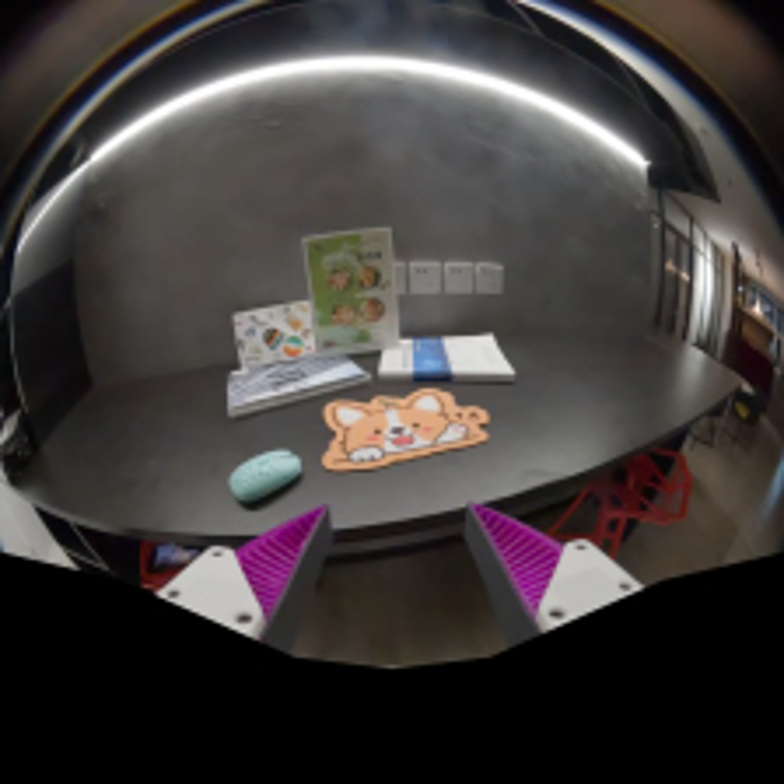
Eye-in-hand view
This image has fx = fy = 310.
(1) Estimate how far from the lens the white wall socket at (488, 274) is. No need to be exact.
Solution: 33in
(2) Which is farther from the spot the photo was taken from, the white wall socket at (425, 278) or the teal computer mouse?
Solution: The white wall socket
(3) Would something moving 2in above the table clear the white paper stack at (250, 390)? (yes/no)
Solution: Yes
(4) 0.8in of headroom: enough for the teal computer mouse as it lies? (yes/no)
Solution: No
